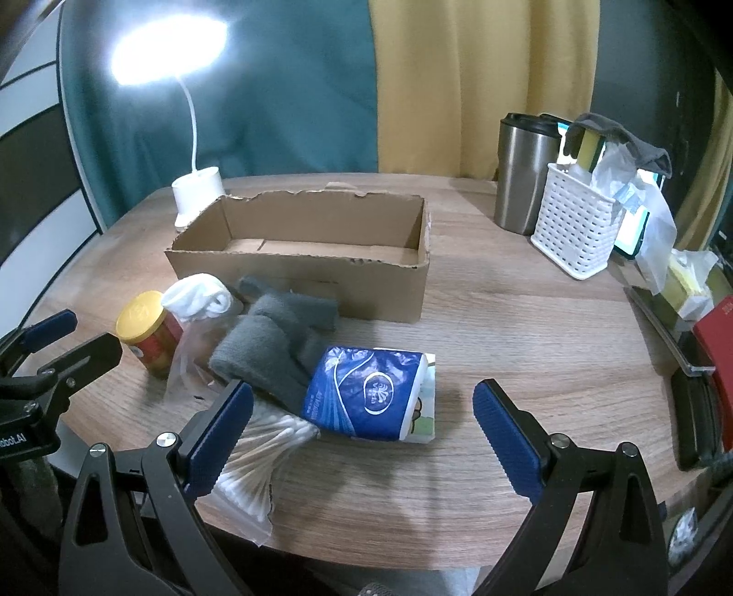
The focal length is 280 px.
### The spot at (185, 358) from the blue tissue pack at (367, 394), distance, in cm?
13.4 cm

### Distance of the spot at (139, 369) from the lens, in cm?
21.3 cm

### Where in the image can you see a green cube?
I can't answer that: there isn't a green cube in the photo.

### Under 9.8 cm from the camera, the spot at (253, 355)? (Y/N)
N

